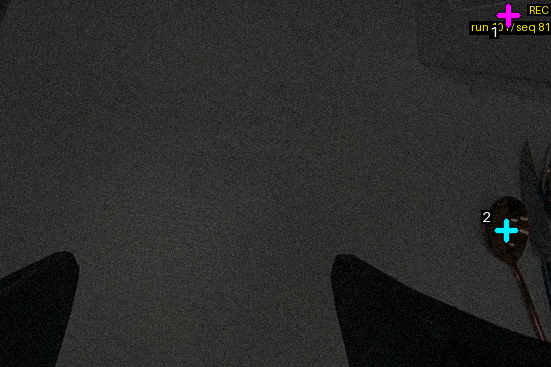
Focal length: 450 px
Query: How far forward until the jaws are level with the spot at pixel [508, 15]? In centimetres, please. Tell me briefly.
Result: Still 28.9 centimetres.
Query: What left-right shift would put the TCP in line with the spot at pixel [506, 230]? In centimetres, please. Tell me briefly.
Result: About 23.6 centimetres to the right, I think.
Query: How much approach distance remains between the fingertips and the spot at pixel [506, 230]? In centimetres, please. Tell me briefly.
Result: 13.7 centimetres more.
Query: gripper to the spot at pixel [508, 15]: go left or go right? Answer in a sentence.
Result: It's right for the spot at pixel [508, 15].
